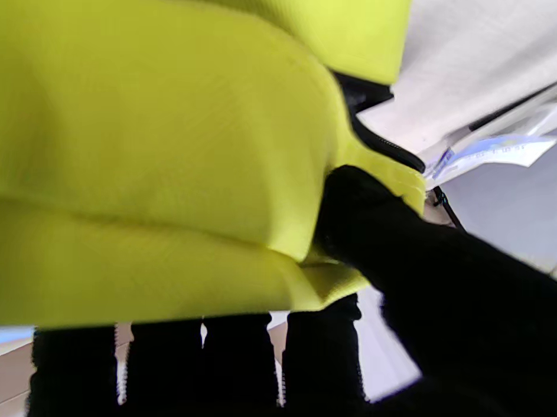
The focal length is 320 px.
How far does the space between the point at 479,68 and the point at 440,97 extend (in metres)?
0.04

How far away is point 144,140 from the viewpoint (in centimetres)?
6.9

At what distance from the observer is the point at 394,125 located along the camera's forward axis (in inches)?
12.48

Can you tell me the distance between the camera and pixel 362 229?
7.9 centimetres

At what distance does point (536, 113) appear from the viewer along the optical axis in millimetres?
429

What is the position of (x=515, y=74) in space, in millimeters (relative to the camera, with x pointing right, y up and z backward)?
(232, 132, -329)

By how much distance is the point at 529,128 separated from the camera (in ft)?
1.56

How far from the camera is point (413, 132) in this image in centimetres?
36.5

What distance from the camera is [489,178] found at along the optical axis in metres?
1.07

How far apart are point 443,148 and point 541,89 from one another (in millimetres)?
129

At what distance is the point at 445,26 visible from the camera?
193 mm

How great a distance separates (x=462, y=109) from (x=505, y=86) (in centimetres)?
4.5

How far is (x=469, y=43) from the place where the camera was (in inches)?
8.88

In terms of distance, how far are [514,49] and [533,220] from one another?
952 mm

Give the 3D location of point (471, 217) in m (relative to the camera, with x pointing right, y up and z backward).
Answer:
(0.645, -0.030, -1.122)

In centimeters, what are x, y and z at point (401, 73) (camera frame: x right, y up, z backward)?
(8.4, 9.2, -22.5)
